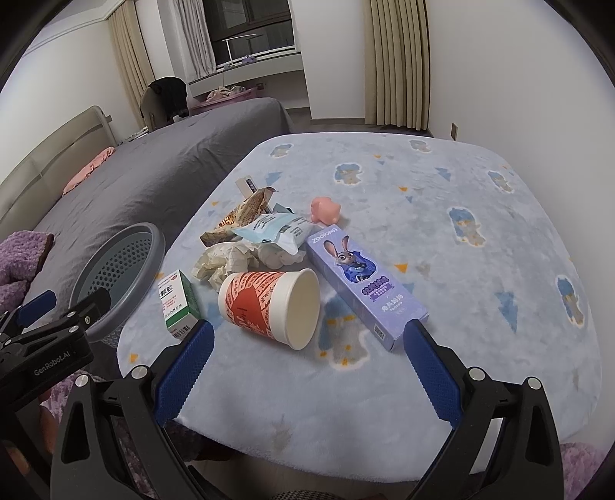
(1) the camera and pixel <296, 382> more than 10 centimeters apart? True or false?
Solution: true
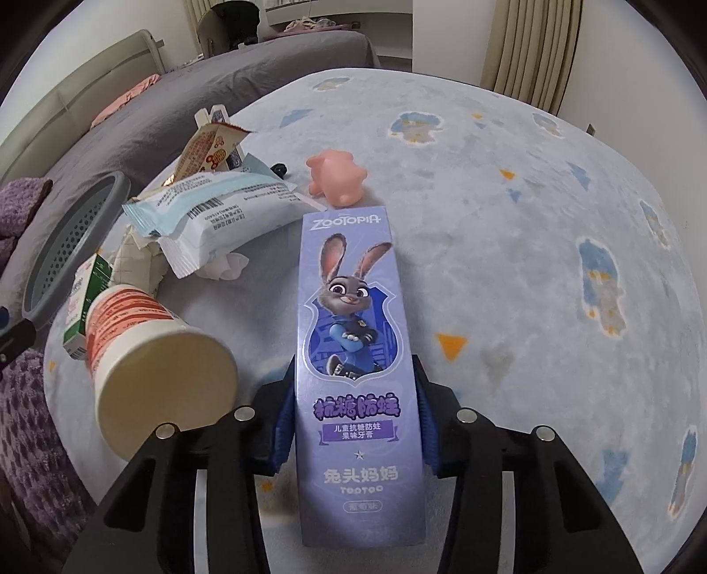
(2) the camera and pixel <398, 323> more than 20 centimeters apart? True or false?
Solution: false
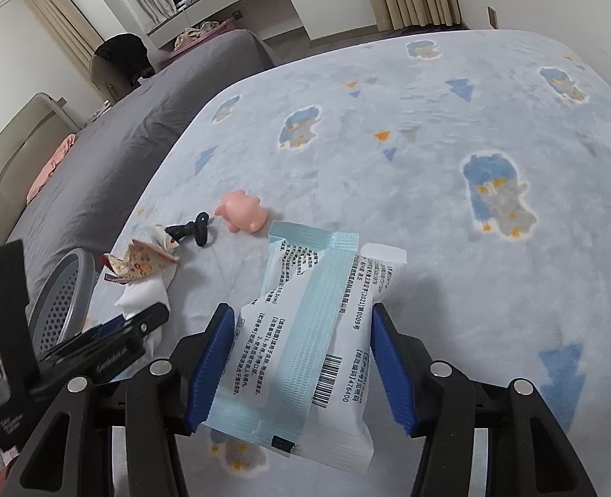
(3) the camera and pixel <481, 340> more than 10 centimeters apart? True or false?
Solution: true
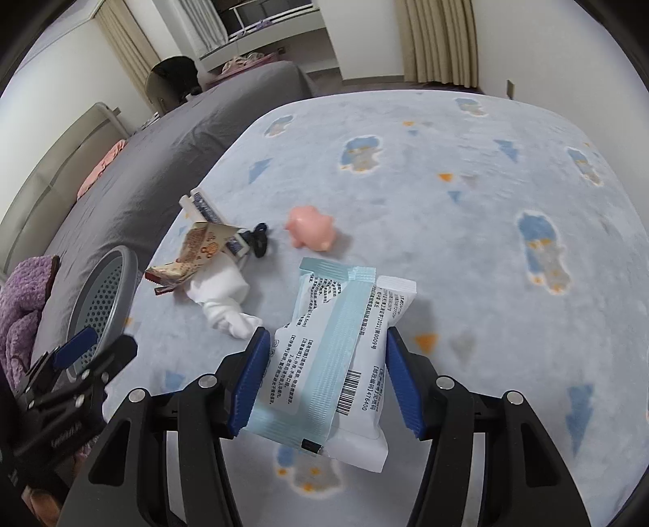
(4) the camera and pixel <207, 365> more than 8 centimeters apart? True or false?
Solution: true
